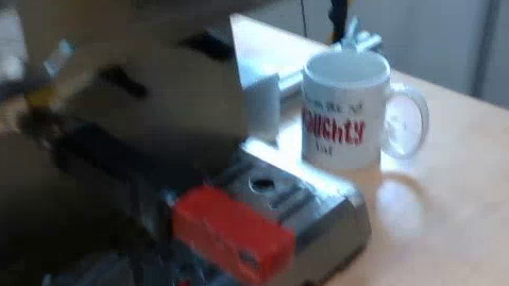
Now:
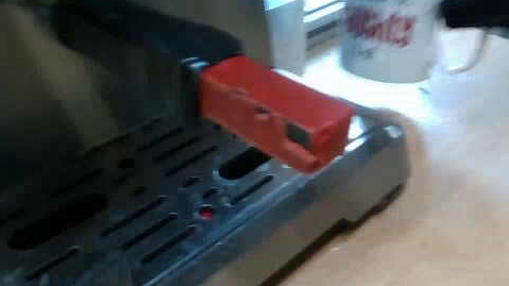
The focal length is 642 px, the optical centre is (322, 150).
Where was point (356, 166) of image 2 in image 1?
[318, 234]
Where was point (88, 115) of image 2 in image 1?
[81, 196]
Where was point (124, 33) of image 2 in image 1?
[112, 168]
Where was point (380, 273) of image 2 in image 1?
out of view
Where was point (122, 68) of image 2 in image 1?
[111, 194]
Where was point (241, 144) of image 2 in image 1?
hidden
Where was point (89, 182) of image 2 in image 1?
[82, 257]
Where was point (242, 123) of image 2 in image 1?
[204, 245]
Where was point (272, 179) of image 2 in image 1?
hidden
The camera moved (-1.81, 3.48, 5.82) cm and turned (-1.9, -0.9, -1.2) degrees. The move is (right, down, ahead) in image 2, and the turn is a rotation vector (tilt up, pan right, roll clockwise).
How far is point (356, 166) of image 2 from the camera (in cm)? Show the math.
Match in image 1: (318, 234)
Lens distortion: small
Corrected for the turn = (318, 234) rotated by (1.9, 0.9, 1.2) degrees = (327, 212)
Parallax in y = 212 − 166 = 46 px
Pixels from centre = 212 − 150 = 62 px
Depth = (focal length × move down − pixels from centre × move ahead) / parallax = (642 × 3.48 − 62 × 5.82) / 46 = (2234.16 − 360.84) / 46 = 1873.32 / 46 = 40.7 cm
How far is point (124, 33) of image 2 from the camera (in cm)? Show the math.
Match in image 1: (112, 168)
Lens distortion: small
Corrected for the turn = (112, 168) rotated by (1.9, 0.9, 1.2) degrees = (123, 142)
Parallax in y = 142 − 33 = 109 px
Pixels from centre = 142 − 150 = -8 px
Depth = (focal length × move down − pixels from centre × move ahead) / parallax = (642 × 3.48 − (-8) × 5.82) / 109 = (2234.16 − (-46.56)) / 109 = 2280.72 / 109 = 20.9 cm
